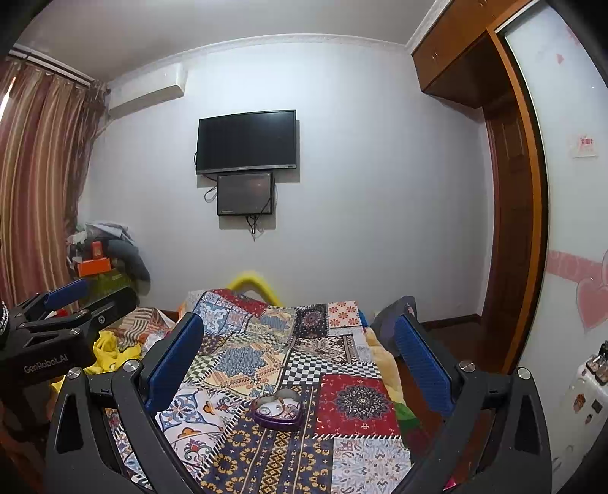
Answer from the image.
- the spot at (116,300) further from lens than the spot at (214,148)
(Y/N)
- N
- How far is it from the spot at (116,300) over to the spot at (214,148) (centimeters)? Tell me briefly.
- Approximately 162 centimetres.
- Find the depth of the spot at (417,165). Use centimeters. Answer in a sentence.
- The spot at (417,165) sits about 152 centimetres away.
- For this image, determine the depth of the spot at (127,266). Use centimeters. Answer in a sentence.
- The depth is 150 centimetres.
